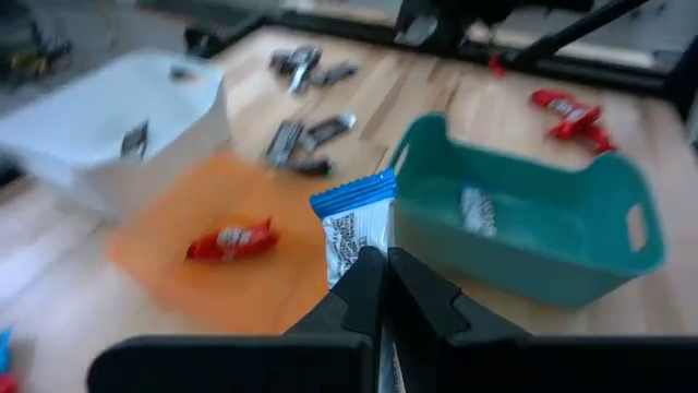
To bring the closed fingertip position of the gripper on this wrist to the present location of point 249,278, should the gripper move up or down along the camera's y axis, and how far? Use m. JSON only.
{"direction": "down", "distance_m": 0.050}

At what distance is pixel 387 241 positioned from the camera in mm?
115

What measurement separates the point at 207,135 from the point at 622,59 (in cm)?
69.3

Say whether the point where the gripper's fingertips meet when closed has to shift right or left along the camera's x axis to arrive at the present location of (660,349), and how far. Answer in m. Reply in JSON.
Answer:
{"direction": "right", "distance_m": 0.021}

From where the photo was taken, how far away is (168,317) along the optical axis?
0.282 meters

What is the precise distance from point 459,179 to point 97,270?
0.361 meters

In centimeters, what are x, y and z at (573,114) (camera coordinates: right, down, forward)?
(29.3, -11.4, 46.5)

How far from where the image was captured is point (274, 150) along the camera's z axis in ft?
1.369

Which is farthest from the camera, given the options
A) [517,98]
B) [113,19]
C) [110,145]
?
[113,19]

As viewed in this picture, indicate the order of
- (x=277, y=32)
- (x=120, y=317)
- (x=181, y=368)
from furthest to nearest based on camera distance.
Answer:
(x=277, y=32)
(x=120, y=317)
(x=181, y=368)

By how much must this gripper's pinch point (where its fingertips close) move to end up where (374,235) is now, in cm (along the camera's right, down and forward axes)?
(-0.3, -0.7, 0.7)

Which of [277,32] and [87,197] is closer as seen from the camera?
[87,197]

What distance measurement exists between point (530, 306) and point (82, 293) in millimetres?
377

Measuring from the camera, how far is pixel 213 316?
0.283 meters

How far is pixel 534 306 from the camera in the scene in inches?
11.58

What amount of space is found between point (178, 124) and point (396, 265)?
45.4 centimetres

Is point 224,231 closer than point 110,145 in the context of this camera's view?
Yes

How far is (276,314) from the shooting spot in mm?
285

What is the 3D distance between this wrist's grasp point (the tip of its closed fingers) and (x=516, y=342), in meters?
0.074

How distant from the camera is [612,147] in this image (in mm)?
425

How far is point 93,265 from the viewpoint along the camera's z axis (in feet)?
1.029

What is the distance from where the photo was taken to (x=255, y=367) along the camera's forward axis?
3.6 centimetres

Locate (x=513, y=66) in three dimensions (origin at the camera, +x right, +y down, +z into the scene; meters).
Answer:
(0.270, -0.224, 0.588)

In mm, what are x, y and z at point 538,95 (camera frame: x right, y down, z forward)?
(275, -154, 519)

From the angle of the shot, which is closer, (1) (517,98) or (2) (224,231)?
(2) (224,231)

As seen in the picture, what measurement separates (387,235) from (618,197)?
0.295 metres

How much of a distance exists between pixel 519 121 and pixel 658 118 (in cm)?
21.1
